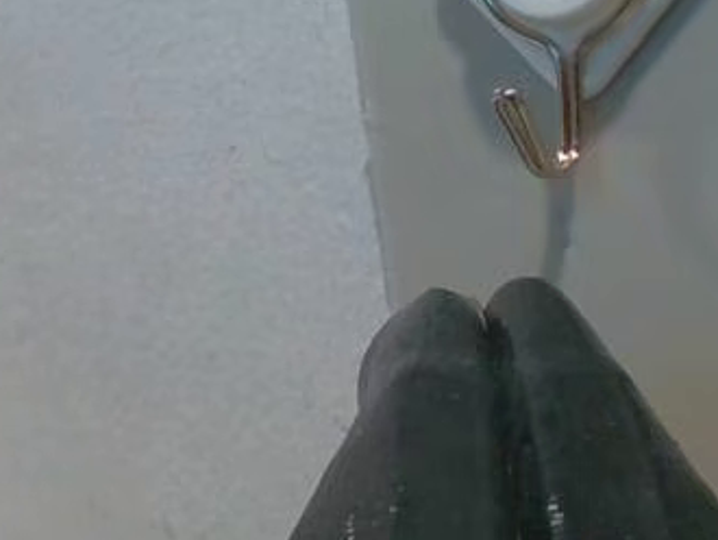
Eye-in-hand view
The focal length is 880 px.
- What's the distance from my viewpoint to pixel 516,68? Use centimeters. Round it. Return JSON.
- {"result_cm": 15}
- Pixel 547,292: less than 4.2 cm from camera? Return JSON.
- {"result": false}
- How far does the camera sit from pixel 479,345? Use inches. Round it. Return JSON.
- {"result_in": 3}
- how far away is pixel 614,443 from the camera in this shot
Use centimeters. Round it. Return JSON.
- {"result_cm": 7}
